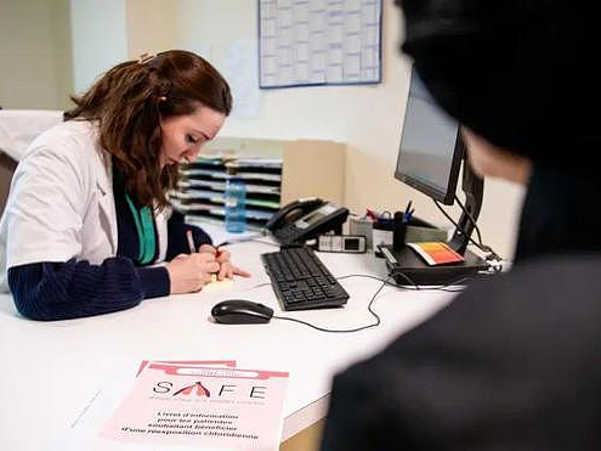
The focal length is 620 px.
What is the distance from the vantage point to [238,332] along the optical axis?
43.9 inches

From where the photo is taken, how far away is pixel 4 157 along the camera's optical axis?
1779 millimetres

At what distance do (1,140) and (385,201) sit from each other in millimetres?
1286

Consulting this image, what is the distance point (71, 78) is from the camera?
328 centimetres

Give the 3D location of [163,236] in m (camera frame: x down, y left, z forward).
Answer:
(0.03, 0.36, 1.62)

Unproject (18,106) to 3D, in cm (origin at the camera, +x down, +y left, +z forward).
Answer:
(-63, 150, 330)

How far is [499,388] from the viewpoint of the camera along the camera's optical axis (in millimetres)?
247

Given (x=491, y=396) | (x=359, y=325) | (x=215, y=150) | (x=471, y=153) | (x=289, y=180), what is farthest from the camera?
(x=215, y=150)

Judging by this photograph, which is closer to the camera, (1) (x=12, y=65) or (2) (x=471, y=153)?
(2) (x=471, y=153)

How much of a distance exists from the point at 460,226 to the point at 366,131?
2.76 feet

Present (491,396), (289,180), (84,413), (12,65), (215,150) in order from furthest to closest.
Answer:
1. (12,65)
2. (215,150)
3. (289,180)
4. (84,413)
5. (491,396)

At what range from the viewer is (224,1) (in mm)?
2635

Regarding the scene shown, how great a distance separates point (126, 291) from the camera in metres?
1.22

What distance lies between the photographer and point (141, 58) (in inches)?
57.7

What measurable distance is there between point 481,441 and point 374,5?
83.5 inches

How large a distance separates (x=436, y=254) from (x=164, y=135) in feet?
2.30

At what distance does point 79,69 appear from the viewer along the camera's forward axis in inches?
122

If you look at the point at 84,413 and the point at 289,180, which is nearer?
the point at 84,413

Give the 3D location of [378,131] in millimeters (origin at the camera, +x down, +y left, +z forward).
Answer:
(-343, -285, 2249)

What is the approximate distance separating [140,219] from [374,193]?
1.05 meters

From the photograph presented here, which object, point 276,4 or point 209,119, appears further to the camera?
point 276,4

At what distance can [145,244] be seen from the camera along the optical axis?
1.53 meters

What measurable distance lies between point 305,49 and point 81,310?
1546mm
